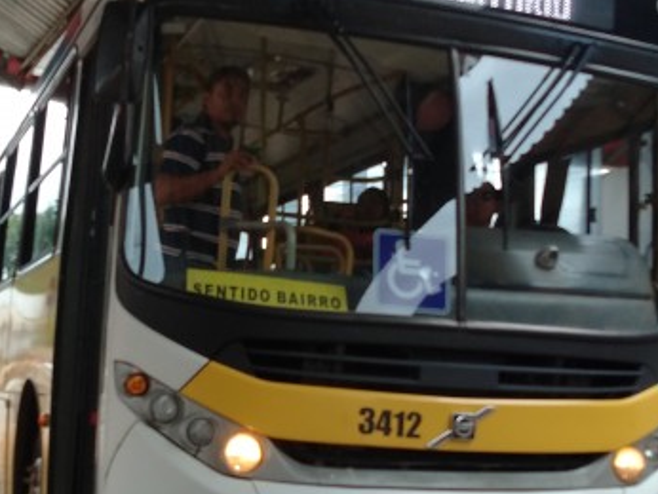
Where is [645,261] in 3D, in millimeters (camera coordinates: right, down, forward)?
(1386, 62, 5545)

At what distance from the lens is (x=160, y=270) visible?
194 inches

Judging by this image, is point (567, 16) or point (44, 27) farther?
point (44, 27)

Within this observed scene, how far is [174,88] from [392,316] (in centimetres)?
126

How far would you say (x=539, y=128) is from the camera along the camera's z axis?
17.5 ft

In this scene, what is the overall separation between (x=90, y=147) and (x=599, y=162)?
7.52ft

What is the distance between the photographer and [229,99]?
5.18 m

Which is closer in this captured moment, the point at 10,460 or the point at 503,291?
the point at 503,291

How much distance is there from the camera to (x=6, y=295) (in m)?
8.12

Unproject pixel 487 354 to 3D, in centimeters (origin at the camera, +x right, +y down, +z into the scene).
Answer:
(62, 42, 497)

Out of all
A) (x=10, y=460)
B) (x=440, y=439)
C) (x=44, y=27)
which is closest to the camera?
(x=440, y=439)

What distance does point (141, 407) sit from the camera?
189 inches

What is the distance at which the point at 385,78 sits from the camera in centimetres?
518

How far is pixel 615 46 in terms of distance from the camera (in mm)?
5578

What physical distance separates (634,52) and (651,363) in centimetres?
138

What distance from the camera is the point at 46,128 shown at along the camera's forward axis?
722 cm

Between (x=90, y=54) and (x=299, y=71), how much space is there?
4.43 feet

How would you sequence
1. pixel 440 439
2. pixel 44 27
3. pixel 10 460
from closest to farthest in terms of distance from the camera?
pixel 440 439 → pixel 10 460 → pixel 44 27

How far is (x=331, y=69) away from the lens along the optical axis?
5.23m

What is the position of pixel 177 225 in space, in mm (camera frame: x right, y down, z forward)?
(-593, -85, 5030)

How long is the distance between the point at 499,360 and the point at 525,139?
95cm

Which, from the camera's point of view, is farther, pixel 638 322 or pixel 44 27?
pixel 44 27

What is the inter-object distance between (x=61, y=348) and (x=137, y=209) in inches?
50.1
